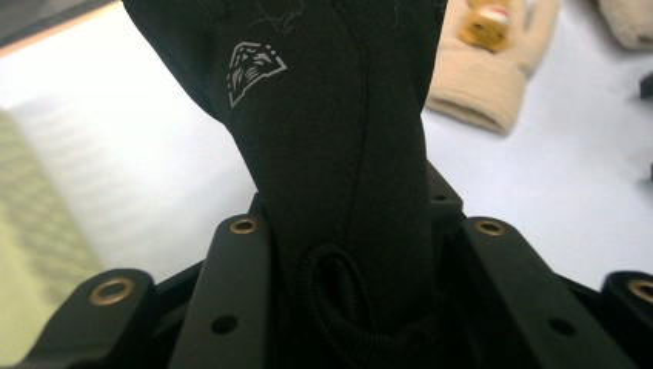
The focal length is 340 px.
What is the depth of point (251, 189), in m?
0.231
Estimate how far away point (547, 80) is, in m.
0.277
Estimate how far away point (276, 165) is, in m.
0.075
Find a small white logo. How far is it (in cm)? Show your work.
Location: (254, 65)
Edges: (227, 81), (273, 48)
Apparent size = √((273 - 227)² + (81 - 48)²) = 57 px
Real size ≈ 1.4 cm
Distance from the camera = focal length · real size / apparent size = 340 · 1.4 / 57 = 8.4 cm
